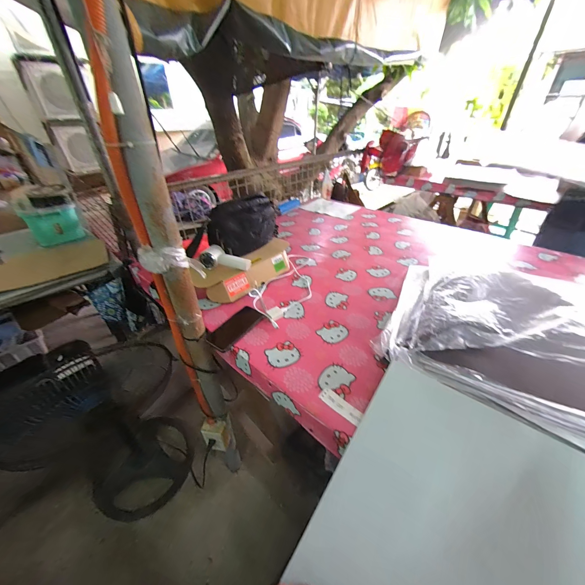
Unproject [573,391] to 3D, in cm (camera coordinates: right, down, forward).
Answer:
(52.7, 18.5, 47.9)

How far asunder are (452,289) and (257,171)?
43.60 inches

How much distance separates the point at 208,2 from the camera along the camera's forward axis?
1.056 m

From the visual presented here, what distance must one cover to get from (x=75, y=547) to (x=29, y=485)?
35.9 cm

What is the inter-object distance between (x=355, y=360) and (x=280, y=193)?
1.191 meters

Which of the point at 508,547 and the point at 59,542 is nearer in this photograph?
the point at 508,547

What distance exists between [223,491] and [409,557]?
0.959m

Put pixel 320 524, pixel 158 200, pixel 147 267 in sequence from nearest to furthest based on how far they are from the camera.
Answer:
pixel 320 524, pixel 158 200, pixel 147 267

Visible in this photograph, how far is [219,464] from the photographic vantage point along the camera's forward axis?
113.3 centimetres

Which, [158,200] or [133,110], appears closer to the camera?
[133,110]

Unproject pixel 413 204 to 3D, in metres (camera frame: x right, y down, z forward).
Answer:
(0.996, -0.723, 2.096)

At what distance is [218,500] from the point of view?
1.064 metres

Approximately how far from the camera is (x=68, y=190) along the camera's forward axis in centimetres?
138.1

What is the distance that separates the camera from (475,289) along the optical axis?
28.33 inches

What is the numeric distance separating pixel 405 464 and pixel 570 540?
0.201 meters

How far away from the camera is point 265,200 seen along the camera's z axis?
90.3 centimetres

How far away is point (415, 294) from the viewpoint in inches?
30.16

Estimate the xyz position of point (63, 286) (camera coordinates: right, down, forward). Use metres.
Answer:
(-0.999, -0.026, 1.119)

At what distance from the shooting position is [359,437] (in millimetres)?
468

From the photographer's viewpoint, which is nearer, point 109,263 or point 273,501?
point 273,501

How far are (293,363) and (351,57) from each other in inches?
82.60

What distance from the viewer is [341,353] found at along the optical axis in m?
0.637

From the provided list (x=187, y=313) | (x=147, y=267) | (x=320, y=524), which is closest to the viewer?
(x=320, y=524)
